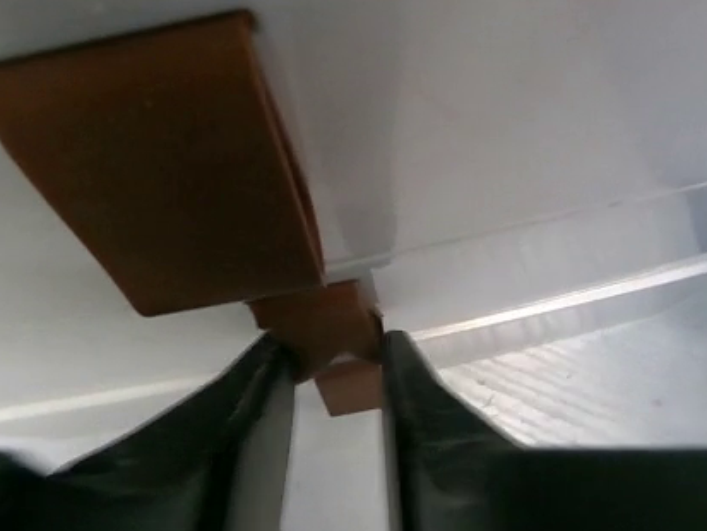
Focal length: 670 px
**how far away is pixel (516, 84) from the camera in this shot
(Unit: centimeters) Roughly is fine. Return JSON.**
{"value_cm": 8}

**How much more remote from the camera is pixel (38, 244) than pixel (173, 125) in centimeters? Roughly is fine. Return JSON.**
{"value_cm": 3}

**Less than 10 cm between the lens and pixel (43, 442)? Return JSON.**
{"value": false}

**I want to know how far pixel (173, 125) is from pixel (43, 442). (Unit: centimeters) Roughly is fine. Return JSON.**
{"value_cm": 22}

